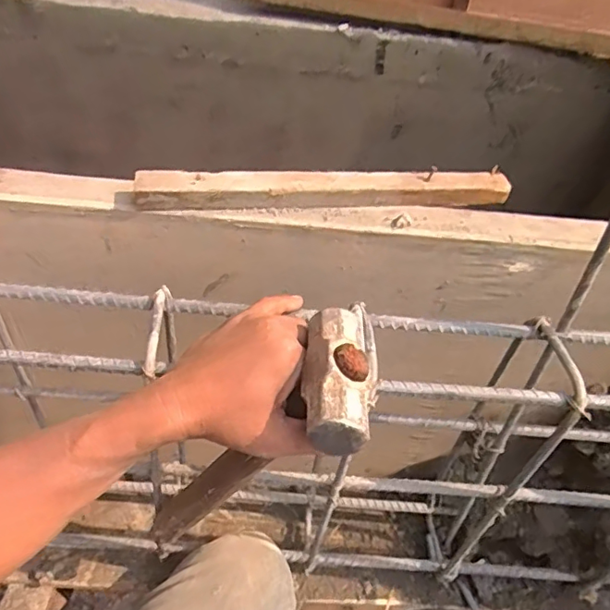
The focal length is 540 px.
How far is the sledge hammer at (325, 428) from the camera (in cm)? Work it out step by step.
Opposite edges: (362, 304), (171, 543)
Physical size across the view ≈ 24.8 cm
Size in the image = √((362 - 171)² + (543 - 304)²) = 306 px
Distance = focal length × physical size / size in the image = 540 × 24.8 / 306 = 43.8 cm
